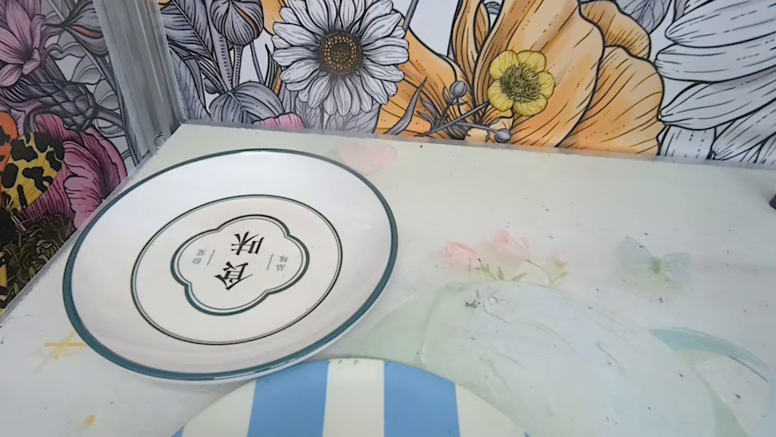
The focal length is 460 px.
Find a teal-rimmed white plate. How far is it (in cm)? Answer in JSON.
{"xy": [234, 261], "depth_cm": 29.6}
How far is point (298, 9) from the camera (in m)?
0.41
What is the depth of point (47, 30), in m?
0.33
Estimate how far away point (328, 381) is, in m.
0.23
